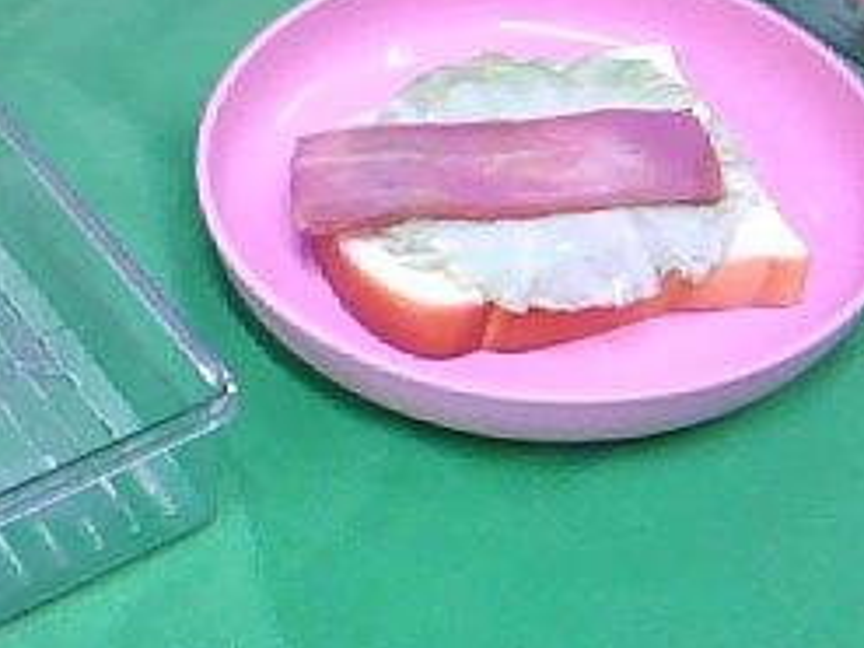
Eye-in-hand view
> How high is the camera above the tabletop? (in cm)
35.7 centimeters
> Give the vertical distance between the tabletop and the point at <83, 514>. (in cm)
2.7 centimeters
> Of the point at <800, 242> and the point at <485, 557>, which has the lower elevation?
the point at <485, 557>
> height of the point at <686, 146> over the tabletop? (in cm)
3.3 centimeters
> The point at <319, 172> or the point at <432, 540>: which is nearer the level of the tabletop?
the point at <432, 540>
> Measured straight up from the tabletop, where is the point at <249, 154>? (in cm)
1.9 centimeters
